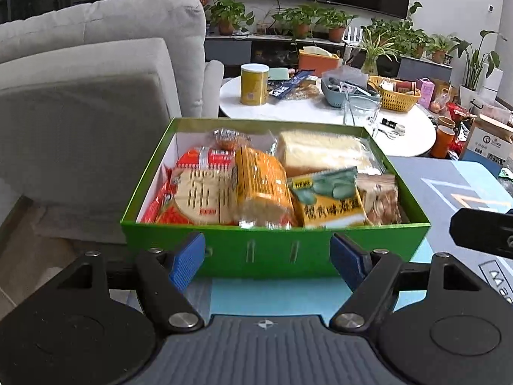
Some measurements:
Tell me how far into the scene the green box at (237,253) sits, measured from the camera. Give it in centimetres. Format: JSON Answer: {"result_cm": 22.9}
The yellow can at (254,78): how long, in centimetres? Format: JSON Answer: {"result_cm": 12.7}
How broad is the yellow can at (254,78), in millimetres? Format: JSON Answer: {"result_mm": 76}
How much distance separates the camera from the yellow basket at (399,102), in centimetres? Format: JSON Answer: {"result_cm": 87.7}
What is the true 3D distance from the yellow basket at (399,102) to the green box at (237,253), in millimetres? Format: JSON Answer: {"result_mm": 862}
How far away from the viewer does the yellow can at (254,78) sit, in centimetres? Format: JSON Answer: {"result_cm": 79.3}
